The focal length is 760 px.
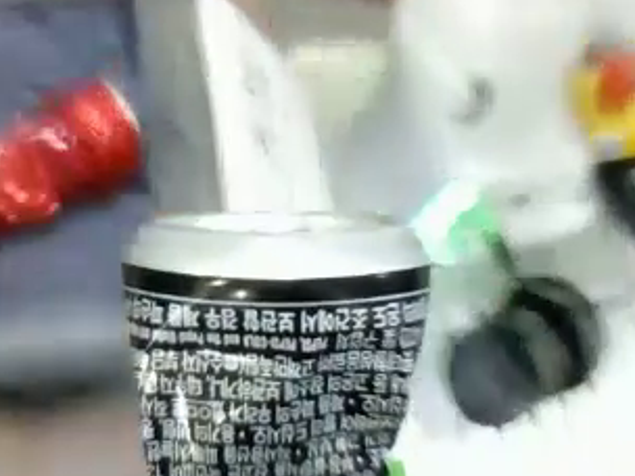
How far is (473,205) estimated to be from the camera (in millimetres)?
530

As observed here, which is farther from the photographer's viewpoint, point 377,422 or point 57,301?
point 57,301

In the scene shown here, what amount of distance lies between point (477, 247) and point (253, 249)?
0.47 m

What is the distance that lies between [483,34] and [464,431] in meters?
0.28

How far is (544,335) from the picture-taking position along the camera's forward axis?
50.6 centimetres

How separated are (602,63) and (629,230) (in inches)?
5.94

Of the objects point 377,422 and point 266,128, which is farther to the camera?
point 266,128

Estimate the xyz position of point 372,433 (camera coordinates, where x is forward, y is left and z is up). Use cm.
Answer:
(11.2, -0.9, -2.9)

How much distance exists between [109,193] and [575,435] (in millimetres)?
394

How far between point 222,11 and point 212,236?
10.24 inches

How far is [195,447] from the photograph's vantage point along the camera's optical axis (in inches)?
4.25

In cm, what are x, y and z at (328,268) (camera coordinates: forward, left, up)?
(10.5, -0.2, -0.4)

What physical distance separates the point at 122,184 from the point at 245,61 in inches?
4.02

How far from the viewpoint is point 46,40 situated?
1.441ft

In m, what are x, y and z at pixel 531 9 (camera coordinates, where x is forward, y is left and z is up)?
(0.395, -0.119, 0.126)

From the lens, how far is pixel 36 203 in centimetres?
35.6

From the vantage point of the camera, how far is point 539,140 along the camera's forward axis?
21.23 inches

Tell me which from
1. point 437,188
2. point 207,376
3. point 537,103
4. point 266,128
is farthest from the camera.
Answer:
point 437,188

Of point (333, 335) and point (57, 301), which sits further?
point (57, 301)

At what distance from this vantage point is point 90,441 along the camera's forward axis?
35.0 cm

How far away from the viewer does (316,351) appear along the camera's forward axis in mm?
106

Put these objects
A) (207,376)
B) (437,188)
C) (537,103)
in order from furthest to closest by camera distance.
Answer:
(437,188), (537,103), (207,376)

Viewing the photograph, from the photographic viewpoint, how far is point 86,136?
0.37 meters
